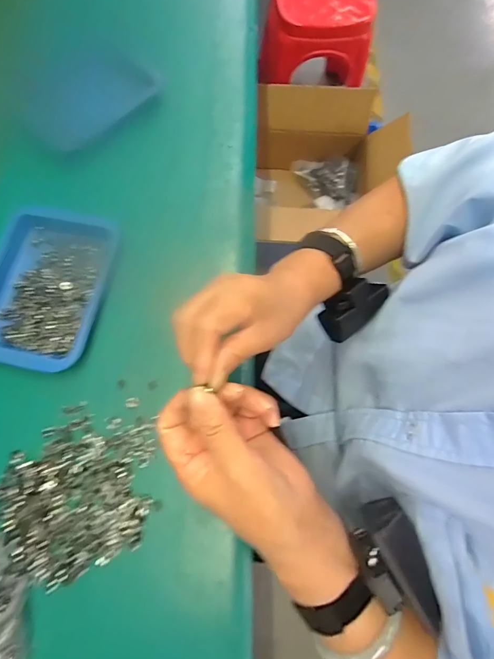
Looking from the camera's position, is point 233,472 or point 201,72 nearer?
point 233,472

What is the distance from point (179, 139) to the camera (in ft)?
1.489

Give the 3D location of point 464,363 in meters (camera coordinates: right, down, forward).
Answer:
(0.140, 0.019, 0.255)

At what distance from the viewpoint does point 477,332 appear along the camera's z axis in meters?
0.249

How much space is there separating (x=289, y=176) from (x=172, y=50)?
749 mm

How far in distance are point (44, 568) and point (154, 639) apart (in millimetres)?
619

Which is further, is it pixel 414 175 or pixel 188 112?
pixel 188 112

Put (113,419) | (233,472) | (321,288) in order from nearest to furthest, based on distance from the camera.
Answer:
(233,472) → (321,288) → (113,419)

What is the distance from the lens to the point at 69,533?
0.336m

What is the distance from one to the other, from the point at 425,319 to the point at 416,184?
4.85 inches

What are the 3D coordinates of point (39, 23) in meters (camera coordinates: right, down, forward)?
(-0.351, -0.518, 0.552)

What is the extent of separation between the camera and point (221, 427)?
25.6 centimetres

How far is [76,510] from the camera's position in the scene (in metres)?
0.339

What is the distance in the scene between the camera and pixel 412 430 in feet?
0.940

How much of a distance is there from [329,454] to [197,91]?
0.480 meters

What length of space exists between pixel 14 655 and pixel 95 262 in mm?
309

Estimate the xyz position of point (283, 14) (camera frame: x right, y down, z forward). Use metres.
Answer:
(0.096, -0.820, 0.861)

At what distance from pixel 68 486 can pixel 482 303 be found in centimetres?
35.1

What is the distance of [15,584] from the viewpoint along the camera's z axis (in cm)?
33.3

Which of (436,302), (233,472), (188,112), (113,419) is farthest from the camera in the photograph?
(188,112)

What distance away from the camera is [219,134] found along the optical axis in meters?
0.432

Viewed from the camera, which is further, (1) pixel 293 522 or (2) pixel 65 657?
(2) pixel 65 657

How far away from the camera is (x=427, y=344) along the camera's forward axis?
0.288 metres
